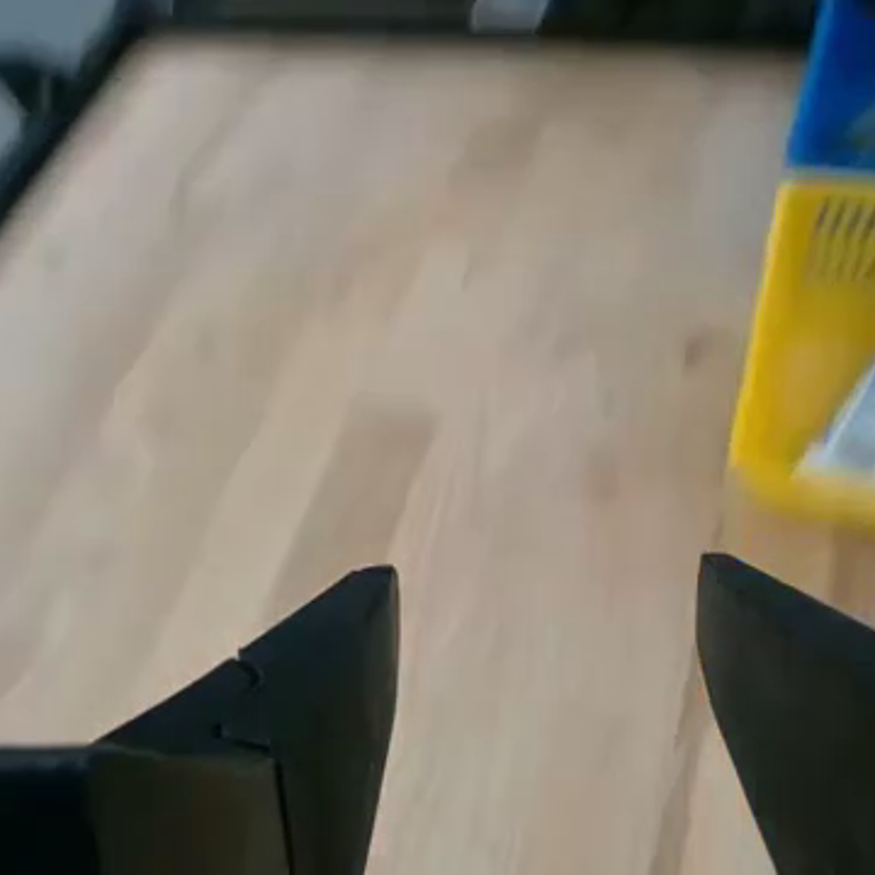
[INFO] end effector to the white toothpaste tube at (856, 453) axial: 21.2 cm
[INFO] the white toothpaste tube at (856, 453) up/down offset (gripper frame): Down: 6.0 cm
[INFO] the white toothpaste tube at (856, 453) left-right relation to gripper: Right
